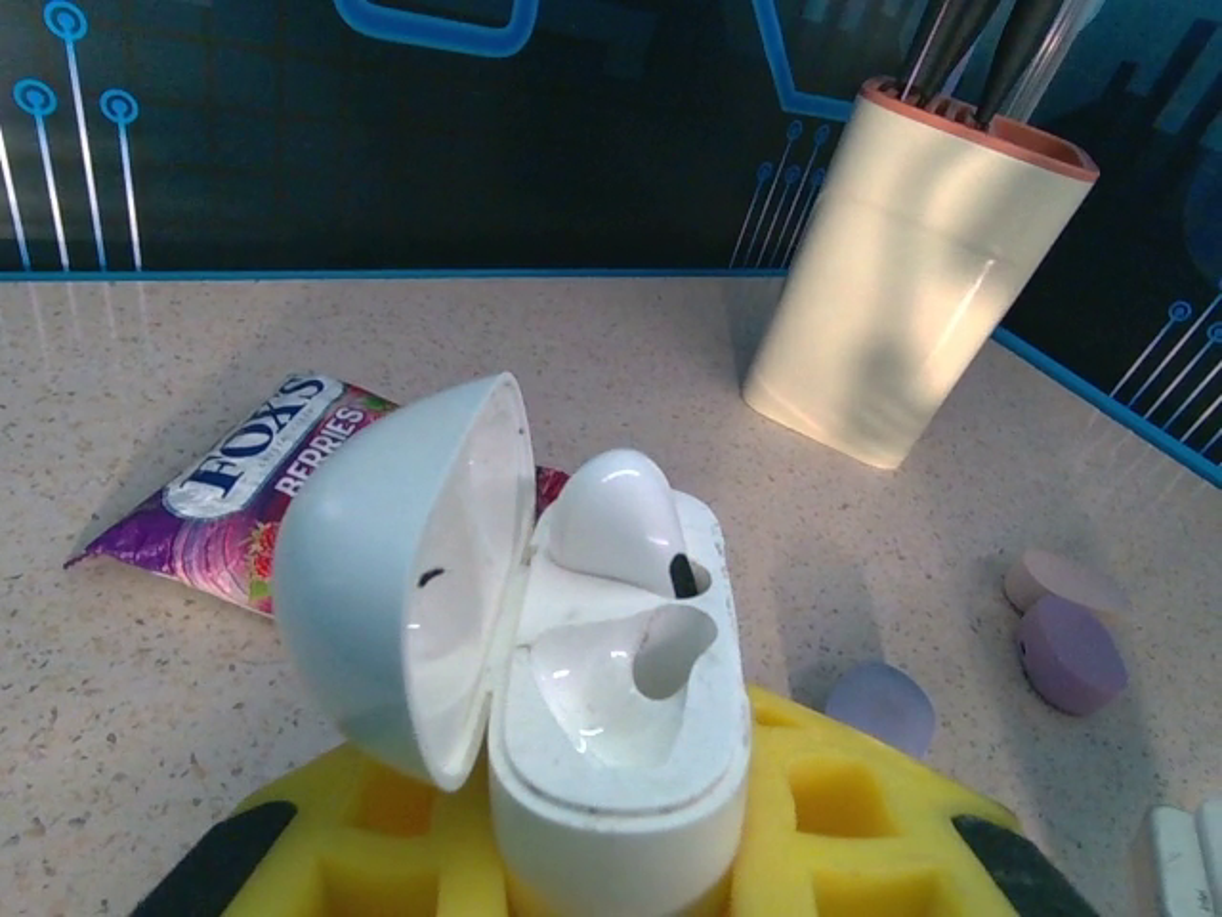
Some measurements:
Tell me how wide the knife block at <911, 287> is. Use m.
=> Approximately 0.120 metres.
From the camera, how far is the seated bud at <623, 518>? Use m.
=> Approximately 0.072 metres.
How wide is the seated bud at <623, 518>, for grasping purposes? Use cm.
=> Approximately 1.3 centimetres.
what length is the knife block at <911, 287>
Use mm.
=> Approximately 203 millimetres.
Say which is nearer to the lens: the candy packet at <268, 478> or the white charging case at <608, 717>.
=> The white charging case.
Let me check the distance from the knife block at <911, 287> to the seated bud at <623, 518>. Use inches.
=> Approximately 15.7 inches.
